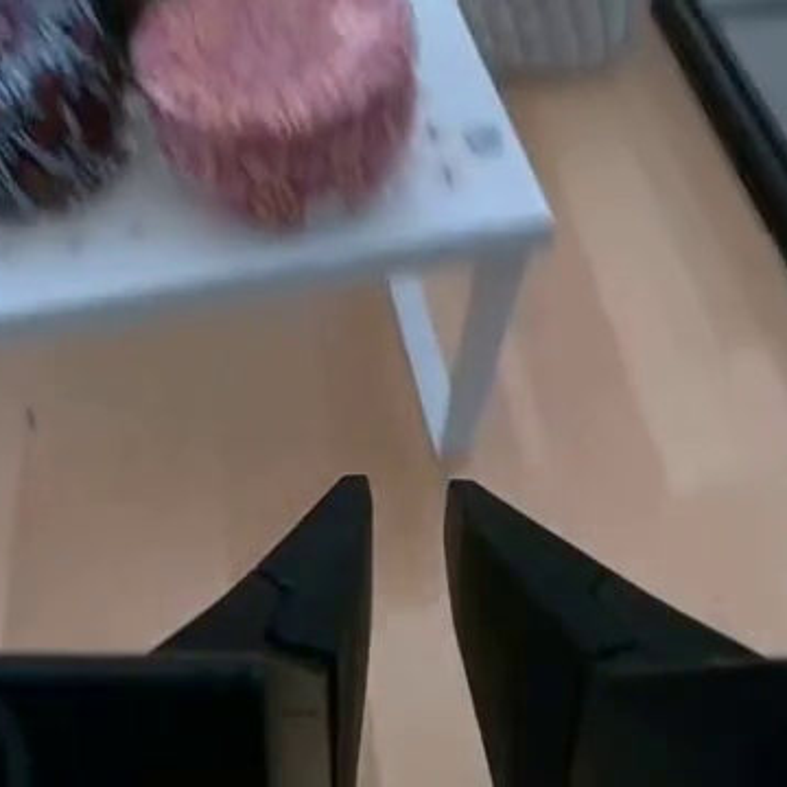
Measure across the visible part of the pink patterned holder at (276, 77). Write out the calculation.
Real span ≈ 5.8 cm
Edge pixels: (154, 113), (412, 113)
Apparent span = 412 − 154 = 258 px
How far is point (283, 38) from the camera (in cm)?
15.0
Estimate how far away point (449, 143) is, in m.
0.188
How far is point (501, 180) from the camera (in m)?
0.182
